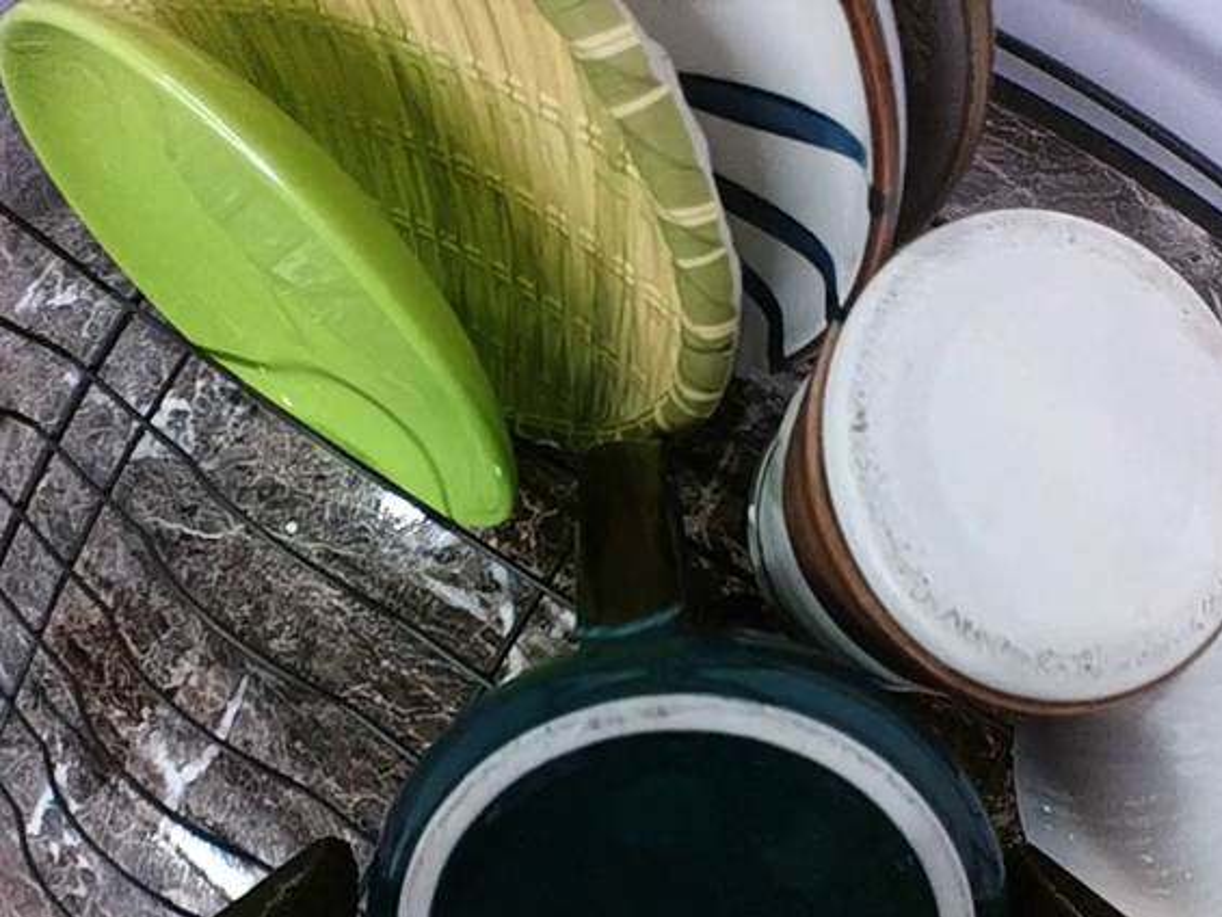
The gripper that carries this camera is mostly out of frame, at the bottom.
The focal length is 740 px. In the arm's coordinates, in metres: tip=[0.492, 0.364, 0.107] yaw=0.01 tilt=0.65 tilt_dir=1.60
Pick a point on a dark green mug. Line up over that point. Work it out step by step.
Dark green mug: pixel (688, 833)
Where the gripper would land: (674, 896)
Error right in the image: about 0.002 m
Error up in the image: about 0.013 m
Image right, in the arm's axes = (cos(yaw), sin(yaw)) = (cos(0.01), sin(0.01)) = (1.000, 0.010)
Image up, in the arm's axes = (-sin(yaw), cos(yaw)) = (-0.010, 1.000)
Move = error right * image right + error up * image up = 0.002 * (1.000, 0.010) + 0.013 * (-0.010, 1.000) = (0.002, 0.013) m
New position = tip + move = (0.492, 0.364) + (0.002, 0.013) = (0.494, 0.377) m
Distance to move = sqrt(0.002^2 + 0.013^2) = 0.013 m
Lined up before moving (within 0.02 m)? 0.013 < 0.02, so yes
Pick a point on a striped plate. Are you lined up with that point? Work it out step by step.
Striped plate: pixel (790, 81)
Where the gripper would land: (674, 896)
Error right in the image: about 0.014 m
Error up in the image: about 0.093 m
Image right, in the arm's axes = (cos(yaw), sin(yaw)) = (cos(0.01), sin(0.01)) = (1.000, 0.010)
Image up, in the arm's axes = (-sin(yaw), cos(yaw)) = (-0.010, 1.000)
Move = error right * image right + error up * image up = 0.014 * (1.000, 0.010) + 0.093 * (-0.010, 1.000) = (0.013, 0.093) m
New position = tip + move = (0.492, 0.364) + (0.013, 0.093) = (0.505, 0.457) m
Distance to move = sqrt(0.013^2 + 0.093^2) = 0.094 m
Lined up (within 0.02 m)? 0.094 >= 0.02, so no
